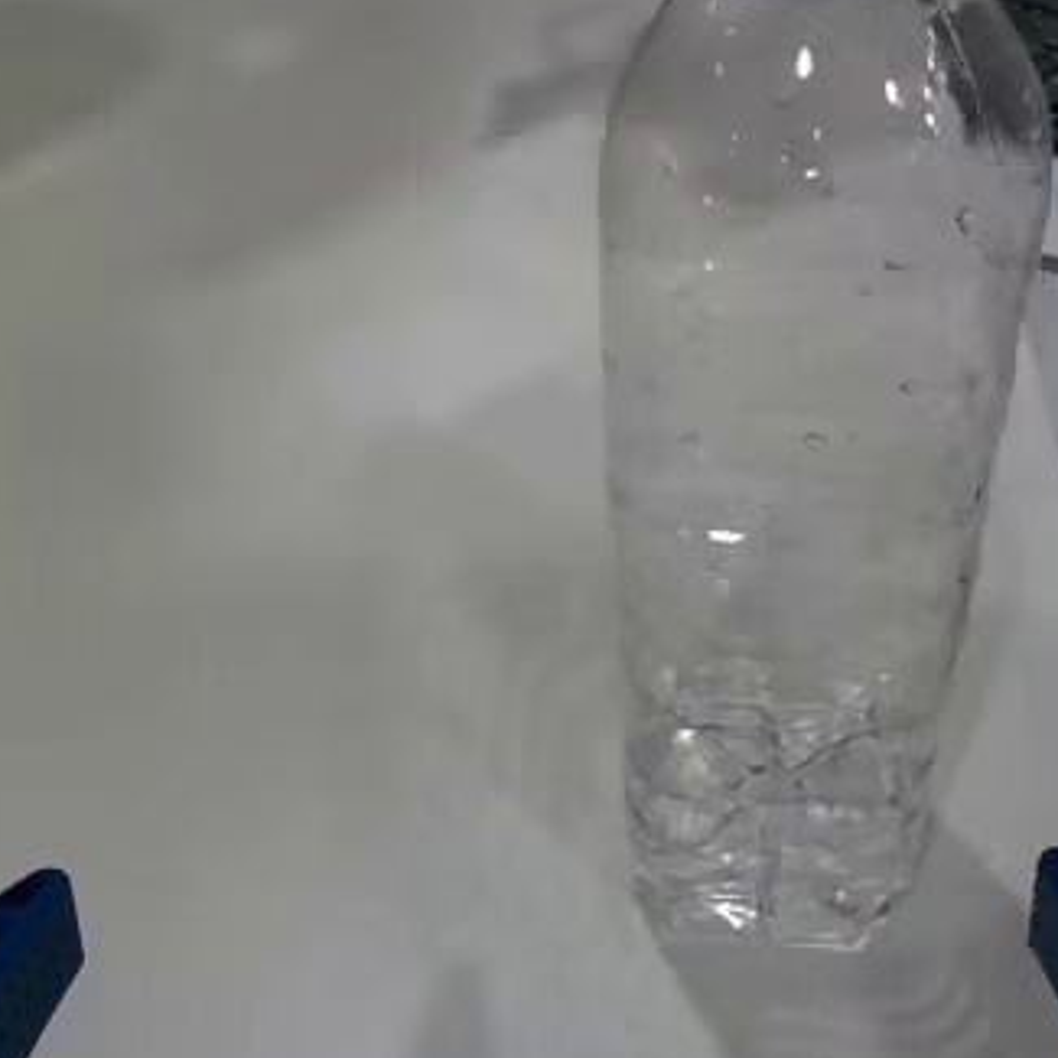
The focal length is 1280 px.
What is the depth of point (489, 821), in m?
0.285
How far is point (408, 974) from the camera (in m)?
0.258
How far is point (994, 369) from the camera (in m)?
0.173
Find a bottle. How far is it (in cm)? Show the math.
Position in the image: (812, 405)
Edges: (603, 328), (1017, 328)
Size in pixels = 1017 - 603 = 414 px
Physical size ≈ 5.6 cm
Depth = focal length · physical size / size in pixels = 1280 · 5.6 / 414 = 17.3 cm
